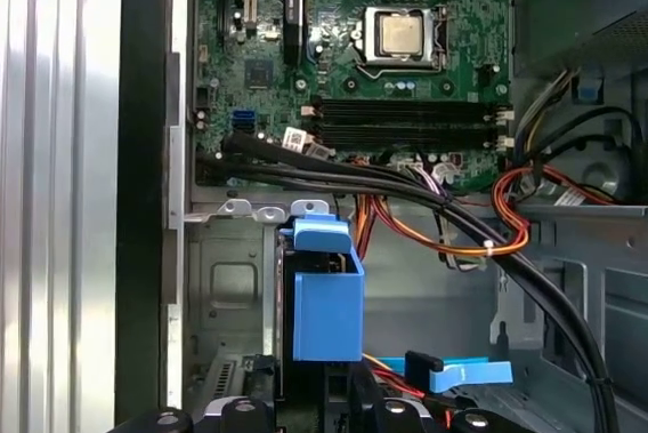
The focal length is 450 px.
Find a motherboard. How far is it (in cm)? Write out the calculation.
Pixel: (353, 34)
Edge pixels: (195, 54), (509, 54)
Apparent span = 509 - 195 = 314 px
Actual span ≈ 24.6 cm
Distance = focal length · actual span / apparent span = 450 · 24.6 / 314 = 35.3 cm
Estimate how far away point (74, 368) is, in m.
0.36
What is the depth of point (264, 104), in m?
0.35
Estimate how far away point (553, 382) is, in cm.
29.6
